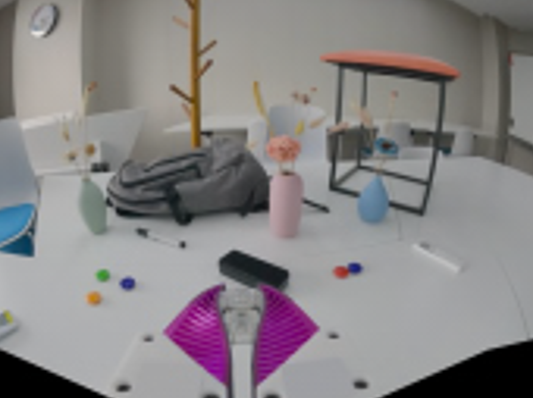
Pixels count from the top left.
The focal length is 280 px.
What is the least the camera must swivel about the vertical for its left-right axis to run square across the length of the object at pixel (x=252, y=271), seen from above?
58 degrees.
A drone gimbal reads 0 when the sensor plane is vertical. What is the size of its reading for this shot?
24 degrees.
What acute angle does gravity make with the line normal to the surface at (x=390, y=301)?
0 degrees.
